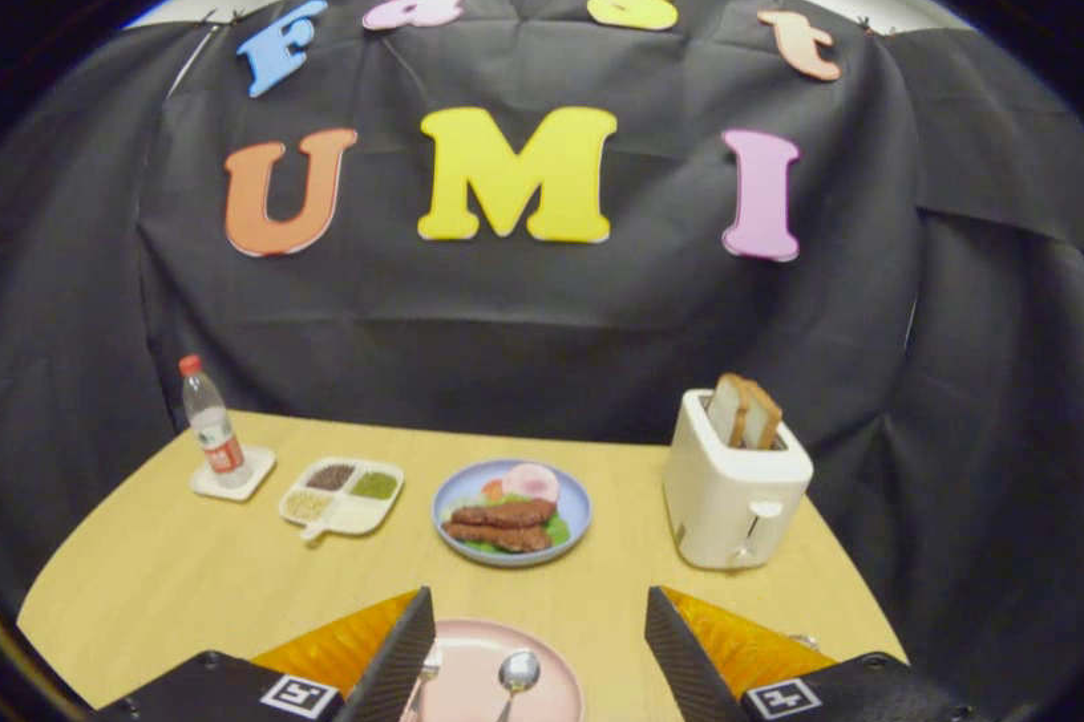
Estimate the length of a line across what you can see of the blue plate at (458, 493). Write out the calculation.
Real size ≈ 20.8 cm
Edge pixels: (432, 512), (590, 512)
Size in the image = 590 - 432 = 158 px
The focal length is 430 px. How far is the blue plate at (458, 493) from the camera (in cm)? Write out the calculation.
Distance from the camera = focal length * real size / size in the image = 430 * 20.8 / 158 = 56.6 cm
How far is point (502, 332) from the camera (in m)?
0.760
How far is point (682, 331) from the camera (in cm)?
76.9
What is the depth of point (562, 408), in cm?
83.2
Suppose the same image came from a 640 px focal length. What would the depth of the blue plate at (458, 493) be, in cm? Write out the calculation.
Distance from the camera = focal length * real size / size in the image = 640 * 20.8 / 158 = 84.3 cm
